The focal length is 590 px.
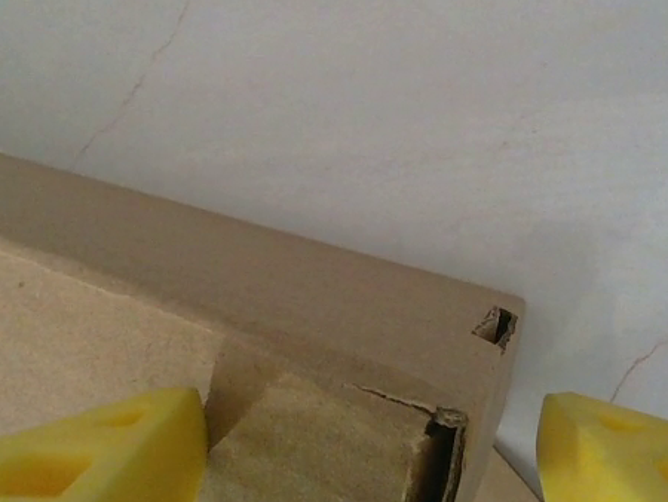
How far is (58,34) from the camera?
306 mm

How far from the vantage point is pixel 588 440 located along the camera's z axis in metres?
0.075

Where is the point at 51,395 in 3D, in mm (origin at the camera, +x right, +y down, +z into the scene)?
(-54, 28, 117)

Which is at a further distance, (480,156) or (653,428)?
(480,156)

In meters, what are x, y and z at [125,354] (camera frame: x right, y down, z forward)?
(-0.037, 0.018, 0.106)

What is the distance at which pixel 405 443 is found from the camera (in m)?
0.080

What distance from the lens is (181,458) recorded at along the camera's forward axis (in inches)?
3.50

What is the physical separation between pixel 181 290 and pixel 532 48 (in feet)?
0.588

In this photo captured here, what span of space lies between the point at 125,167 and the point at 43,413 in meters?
0.194

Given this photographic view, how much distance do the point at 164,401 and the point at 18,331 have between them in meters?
0.050

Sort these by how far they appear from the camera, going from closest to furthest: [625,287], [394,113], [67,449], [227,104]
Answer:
1. [67,449]
2. [625,287]
3. [394,113]
4. [227,104]

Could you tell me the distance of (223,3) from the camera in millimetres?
272

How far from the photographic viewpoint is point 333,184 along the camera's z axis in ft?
0.830

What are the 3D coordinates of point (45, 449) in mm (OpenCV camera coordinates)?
(-36, 24, 75)

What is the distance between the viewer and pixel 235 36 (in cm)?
26.9

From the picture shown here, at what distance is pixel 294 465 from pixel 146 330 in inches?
1.38

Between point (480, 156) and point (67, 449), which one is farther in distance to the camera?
point (480, 156)

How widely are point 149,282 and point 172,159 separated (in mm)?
185

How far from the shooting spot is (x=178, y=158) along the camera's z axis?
0.920 feet

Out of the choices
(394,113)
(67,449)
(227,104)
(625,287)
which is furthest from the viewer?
(227,104)

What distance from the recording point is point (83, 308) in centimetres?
11.0

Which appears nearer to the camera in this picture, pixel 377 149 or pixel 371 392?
pixel 371 392

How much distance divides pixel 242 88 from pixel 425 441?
0.221 metres
